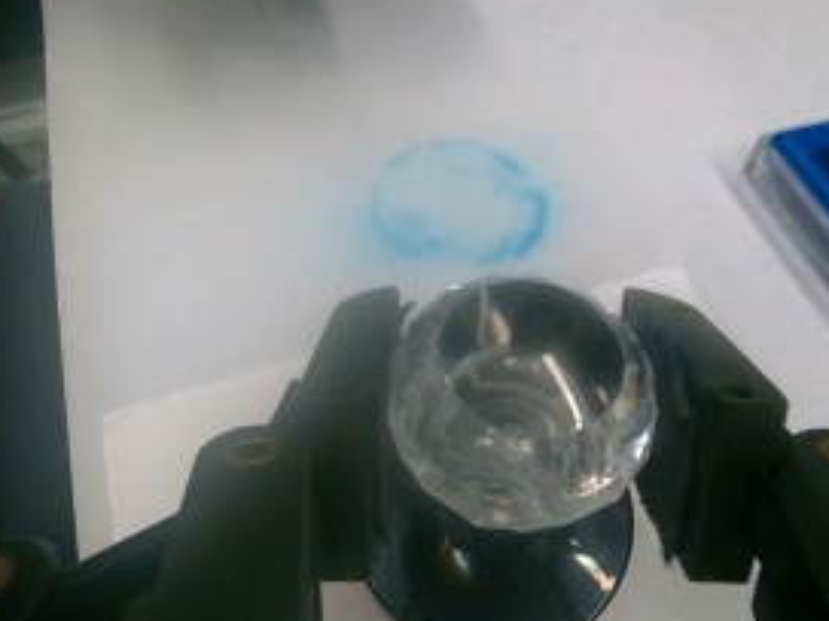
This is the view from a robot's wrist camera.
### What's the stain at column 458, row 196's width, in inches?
It's about 1.9 inches across.

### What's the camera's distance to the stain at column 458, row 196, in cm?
Somewhere near 18.6 centimetres.

